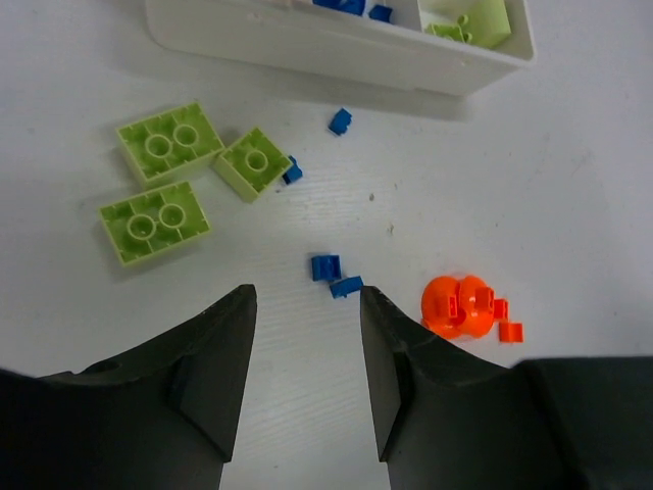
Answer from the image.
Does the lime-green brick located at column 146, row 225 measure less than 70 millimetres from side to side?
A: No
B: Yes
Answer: B: Yes
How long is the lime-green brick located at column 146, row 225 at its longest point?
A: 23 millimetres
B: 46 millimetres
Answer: B: 46 millimetres
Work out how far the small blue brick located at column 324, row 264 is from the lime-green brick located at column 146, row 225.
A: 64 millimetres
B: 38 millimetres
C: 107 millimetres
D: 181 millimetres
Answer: C: 107 millimetres
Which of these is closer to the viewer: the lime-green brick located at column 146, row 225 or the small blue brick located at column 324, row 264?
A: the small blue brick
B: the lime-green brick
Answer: B: the lime-green brick
